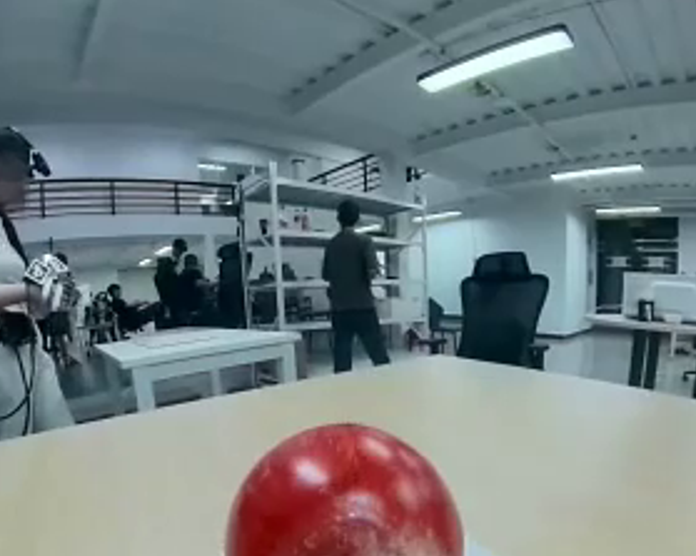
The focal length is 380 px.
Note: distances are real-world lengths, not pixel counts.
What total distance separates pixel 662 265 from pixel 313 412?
6481 mm

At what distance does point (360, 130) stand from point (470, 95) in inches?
49.17

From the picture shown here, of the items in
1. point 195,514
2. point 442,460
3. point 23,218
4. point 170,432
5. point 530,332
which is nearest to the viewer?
point 195,514

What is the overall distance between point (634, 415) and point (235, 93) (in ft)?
12.76

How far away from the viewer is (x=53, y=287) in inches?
39.78

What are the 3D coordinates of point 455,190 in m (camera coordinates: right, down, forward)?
(1.622, -1.377, 5.921)

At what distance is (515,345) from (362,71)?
2.42m

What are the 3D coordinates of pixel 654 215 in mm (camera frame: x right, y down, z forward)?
(4534, -1226, 5014)

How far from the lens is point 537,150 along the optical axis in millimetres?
4847

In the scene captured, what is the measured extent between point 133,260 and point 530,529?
30.013 feet

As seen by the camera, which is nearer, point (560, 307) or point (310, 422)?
point (310, 422)

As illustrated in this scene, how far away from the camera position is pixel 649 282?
175.0 cm

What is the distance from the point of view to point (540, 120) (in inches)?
150.18

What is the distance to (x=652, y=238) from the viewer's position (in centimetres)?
500.1

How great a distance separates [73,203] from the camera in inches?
279.90

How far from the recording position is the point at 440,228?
6.24 meters

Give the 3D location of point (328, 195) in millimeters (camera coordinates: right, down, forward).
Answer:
(-182, -768, 3635)

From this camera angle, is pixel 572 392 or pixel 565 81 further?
pixel 565 81

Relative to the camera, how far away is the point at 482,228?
231.26 inches

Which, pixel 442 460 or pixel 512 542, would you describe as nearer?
pixel 512 542

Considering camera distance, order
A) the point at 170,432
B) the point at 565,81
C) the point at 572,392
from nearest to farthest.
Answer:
the point at 170,432 → the point at 572,392 → the point at 565,81

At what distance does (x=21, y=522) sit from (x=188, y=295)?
12.657ft

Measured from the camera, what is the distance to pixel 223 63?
3044 mm
